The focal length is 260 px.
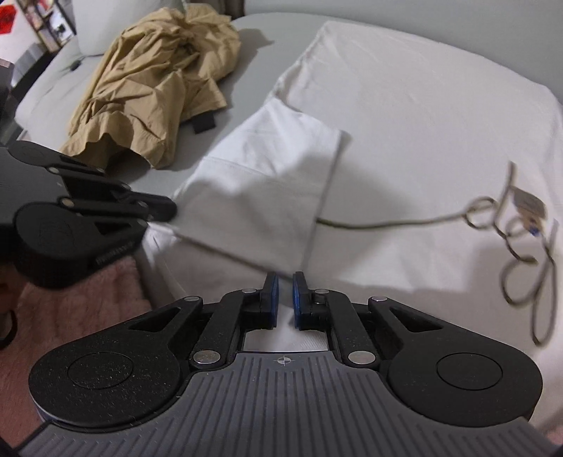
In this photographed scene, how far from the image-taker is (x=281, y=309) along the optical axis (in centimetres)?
15.2

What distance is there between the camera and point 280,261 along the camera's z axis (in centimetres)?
17.1

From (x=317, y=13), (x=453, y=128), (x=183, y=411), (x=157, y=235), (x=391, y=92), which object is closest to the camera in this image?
(x=183, y=411)

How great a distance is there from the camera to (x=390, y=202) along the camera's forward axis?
0.625 feet

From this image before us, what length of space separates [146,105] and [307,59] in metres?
0.239

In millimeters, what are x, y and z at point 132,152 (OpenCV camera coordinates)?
(-181, -84, 259)

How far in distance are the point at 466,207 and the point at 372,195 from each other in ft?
0.273

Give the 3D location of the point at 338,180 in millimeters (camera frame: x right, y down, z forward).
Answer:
(40, -36, 208)

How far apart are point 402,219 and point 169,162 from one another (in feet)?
0.722

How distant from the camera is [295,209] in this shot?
0.193 m

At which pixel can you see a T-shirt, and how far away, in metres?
(405,115), 0.246 metres

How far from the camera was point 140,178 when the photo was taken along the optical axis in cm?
23.7

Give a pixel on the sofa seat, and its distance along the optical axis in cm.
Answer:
[253,59], 36.1 cm

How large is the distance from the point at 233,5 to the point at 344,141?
2.142 ft

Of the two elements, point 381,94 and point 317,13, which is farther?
point 317,13

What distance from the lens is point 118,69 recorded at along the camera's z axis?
259mm

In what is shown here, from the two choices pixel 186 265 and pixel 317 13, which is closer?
pixel 186 265

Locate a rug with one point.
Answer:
(74, 313)

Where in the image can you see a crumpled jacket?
(159, 80)

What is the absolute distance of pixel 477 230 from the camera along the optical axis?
168 millimetres

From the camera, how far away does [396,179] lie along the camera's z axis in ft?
0.666
